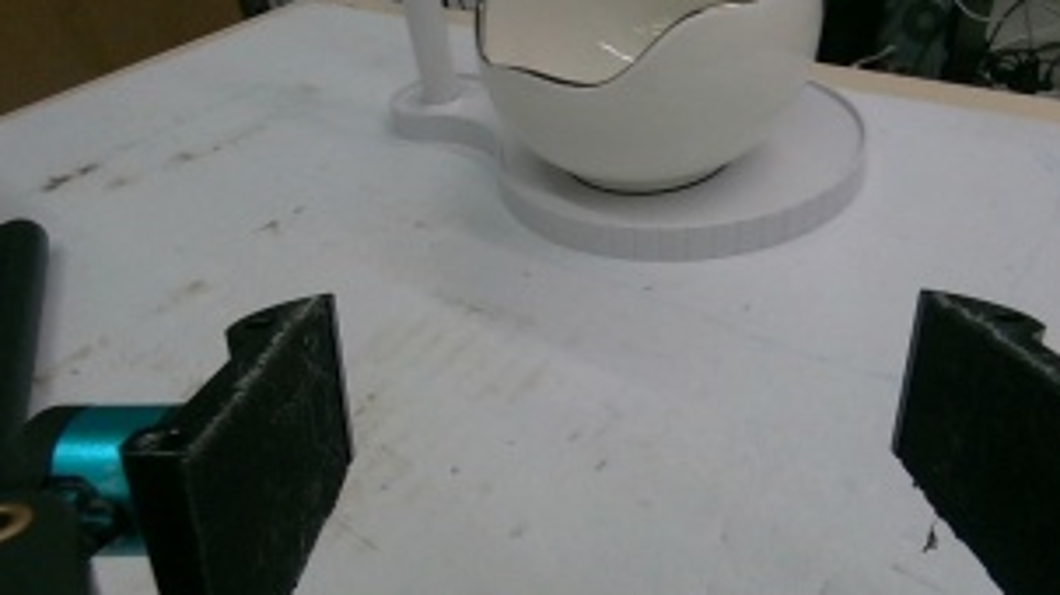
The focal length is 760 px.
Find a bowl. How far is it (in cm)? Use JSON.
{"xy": [606, 92], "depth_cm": 25.7}
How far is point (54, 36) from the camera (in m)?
1.62
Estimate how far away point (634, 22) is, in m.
0.34
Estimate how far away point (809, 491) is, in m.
0.21
